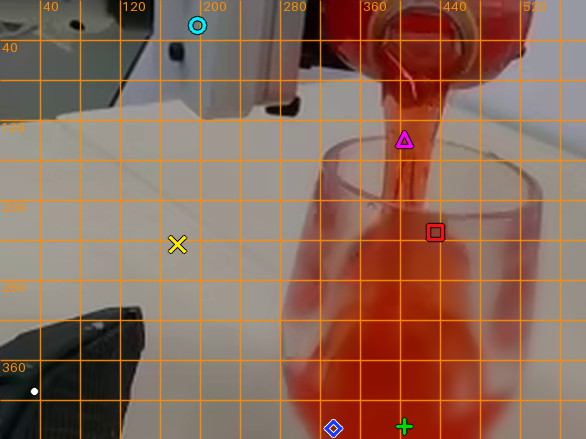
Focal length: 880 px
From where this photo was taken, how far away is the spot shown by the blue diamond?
About 23.7cm
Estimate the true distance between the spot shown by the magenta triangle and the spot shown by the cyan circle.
About 6.6cm
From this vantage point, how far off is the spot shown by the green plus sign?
About 22.8cm
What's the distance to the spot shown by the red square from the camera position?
About 21.4cm
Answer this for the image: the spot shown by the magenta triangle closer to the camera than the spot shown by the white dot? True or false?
False
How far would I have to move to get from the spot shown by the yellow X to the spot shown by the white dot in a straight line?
About 52.4cm
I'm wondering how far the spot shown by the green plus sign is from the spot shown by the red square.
About 5.4cm
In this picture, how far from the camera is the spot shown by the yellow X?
About 59.7cm
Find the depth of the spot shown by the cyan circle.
About 24.2cm
